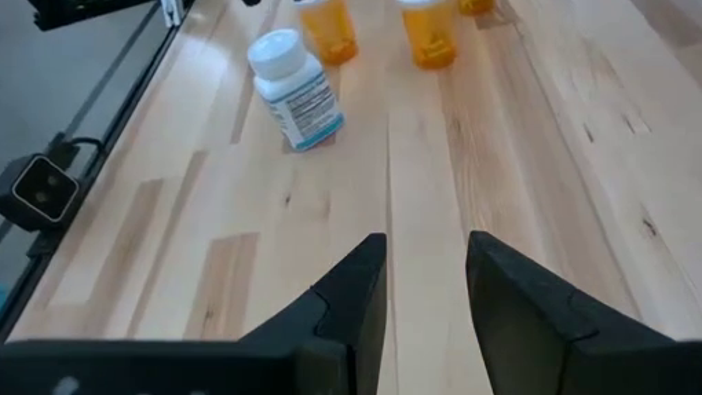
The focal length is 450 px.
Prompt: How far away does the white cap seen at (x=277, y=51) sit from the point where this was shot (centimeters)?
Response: 30.8 centimeters

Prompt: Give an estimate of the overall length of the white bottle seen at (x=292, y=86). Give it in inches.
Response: 3.5 inches

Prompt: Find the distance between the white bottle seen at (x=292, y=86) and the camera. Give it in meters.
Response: 0.321 meters

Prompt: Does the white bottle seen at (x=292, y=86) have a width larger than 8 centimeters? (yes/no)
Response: no

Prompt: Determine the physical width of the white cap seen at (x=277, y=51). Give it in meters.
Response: 0.038 meters

